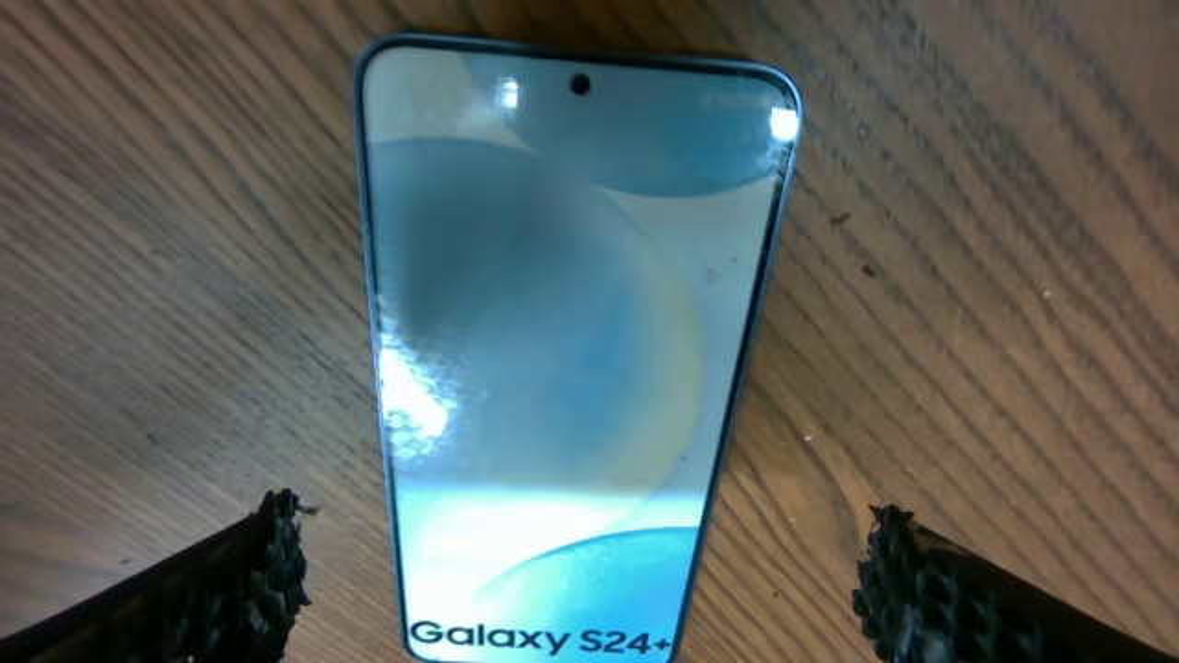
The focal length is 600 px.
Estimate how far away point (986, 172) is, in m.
0.12
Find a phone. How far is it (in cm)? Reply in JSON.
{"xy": [575, 175], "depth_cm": 10.6}
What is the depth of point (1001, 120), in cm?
11.2
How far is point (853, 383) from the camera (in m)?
0.14
